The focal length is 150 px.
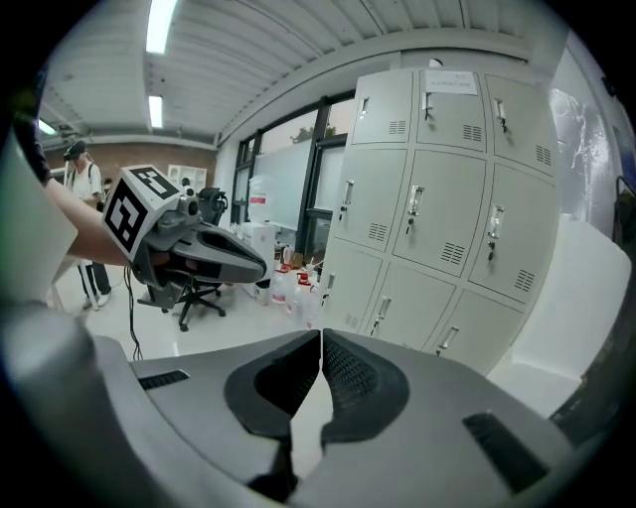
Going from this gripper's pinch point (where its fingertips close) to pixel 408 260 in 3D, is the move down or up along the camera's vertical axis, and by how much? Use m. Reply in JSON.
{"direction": "up", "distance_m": 0.036}

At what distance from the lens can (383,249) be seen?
0.593 metres

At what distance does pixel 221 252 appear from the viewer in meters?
0.149

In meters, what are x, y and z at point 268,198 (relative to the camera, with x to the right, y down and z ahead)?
(-0.565, -0.622, 1.527)

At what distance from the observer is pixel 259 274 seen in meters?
0.167

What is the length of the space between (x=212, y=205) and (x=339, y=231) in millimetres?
1251

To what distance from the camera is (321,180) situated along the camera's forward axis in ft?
5.672

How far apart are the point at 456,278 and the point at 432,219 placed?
22.5 centimetres

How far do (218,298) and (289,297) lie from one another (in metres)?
0.982

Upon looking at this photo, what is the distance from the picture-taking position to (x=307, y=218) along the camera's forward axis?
1.905 m

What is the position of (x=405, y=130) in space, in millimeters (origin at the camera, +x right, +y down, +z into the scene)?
(342, -507, 453)

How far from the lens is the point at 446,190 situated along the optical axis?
1.343 feet

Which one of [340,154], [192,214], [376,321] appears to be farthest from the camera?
[340,154]

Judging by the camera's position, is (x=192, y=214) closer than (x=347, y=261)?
Yes

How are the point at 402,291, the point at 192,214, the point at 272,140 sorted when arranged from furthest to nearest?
1. the point at 272,140
2. the point at 402,291
3. the point at 192,214

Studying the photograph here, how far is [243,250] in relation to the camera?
0.601 ft

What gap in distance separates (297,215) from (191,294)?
5.288 ft

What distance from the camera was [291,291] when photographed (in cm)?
135.1

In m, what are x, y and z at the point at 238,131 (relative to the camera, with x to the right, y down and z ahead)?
(-1.877, -2.866, 2.610)

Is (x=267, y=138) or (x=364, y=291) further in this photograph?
(x=267, y=138)

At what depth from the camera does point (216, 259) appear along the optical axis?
138mm

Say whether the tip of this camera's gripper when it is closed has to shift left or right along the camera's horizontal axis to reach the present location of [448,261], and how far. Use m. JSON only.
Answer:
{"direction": "right", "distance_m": 0.456}

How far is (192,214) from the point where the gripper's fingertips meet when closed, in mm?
190

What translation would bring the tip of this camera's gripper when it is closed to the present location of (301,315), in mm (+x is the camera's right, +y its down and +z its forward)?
(-165, 475, 1182)

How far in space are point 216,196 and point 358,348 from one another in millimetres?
1590

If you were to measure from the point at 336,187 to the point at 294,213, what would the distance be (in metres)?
0.753

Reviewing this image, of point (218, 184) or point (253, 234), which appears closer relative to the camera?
point (253, 234)
